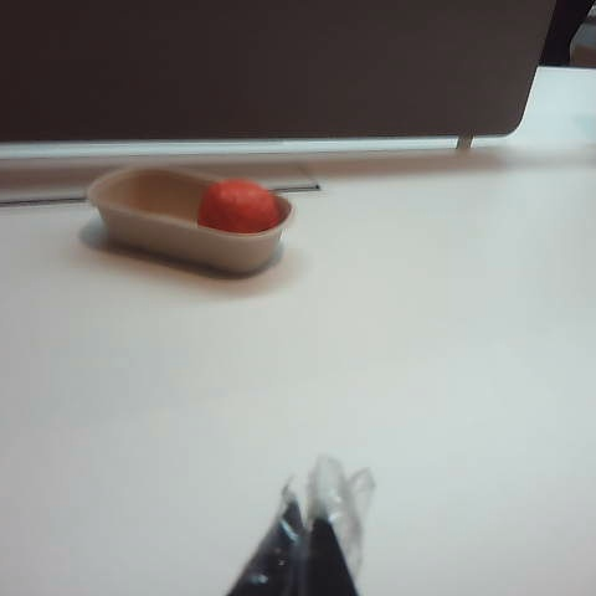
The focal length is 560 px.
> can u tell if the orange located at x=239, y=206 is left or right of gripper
Going by the photo, left.
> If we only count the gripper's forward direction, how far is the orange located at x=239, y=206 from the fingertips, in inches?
Around 16.0 in forward.
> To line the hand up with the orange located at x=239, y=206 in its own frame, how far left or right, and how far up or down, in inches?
The gripper should go 3.9 in left and 3.5 in down.
